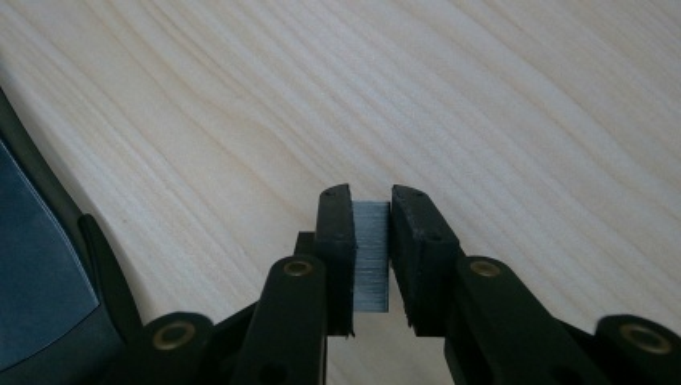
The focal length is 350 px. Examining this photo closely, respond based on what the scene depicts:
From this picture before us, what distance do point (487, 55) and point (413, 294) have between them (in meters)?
0.114

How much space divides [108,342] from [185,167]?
0.230 ft

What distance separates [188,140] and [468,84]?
0.119 metres

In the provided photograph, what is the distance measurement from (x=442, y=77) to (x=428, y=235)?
3.62 inches

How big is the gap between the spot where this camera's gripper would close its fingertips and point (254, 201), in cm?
5.3

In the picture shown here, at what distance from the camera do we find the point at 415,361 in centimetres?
13.3

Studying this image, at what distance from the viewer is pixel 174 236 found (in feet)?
0.465

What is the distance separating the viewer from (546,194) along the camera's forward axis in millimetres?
138

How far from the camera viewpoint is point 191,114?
0.483 feet

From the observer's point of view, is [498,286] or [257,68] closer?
[498,286]

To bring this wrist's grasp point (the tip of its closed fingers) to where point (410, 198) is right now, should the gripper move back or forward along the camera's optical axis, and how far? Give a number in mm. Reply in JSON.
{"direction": "back", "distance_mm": 17}

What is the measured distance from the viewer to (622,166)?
13.8cm

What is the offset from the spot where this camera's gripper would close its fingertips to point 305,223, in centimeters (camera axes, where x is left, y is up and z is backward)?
(2.2, -0.6, -2.8)

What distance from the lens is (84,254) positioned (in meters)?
0.129

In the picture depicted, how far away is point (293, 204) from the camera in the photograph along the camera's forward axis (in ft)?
0.464

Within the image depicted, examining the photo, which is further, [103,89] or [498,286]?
[103,89]

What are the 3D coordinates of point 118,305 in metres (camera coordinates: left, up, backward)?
(0.083, -0.043, -0.130)

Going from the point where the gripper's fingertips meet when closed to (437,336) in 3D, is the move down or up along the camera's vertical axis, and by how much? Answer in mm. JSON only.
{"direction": "down", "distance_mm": 26}

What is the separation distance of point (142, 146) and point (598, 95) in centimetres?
19.0

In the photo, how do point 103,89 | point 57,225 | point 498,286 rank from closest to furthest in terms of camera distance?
1. point 498,286
2. point 57,225
3. point 103,89

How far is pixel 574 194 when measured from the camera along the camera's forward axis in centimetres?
13.8

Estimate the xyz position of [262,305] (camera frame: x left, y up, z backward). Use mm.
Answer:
(13, -20, -61)

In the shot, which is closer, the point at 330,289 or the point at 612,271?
the point at 330,289

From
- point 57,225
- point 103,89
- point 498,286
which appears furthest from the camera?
point 103,89

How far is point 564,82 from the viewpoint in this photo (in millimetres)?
143

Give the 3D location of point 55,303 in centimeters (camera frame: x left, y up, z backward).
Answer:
(10.3, -4.1, -12.6)

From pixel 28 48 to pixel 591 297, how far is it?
10.13 inches
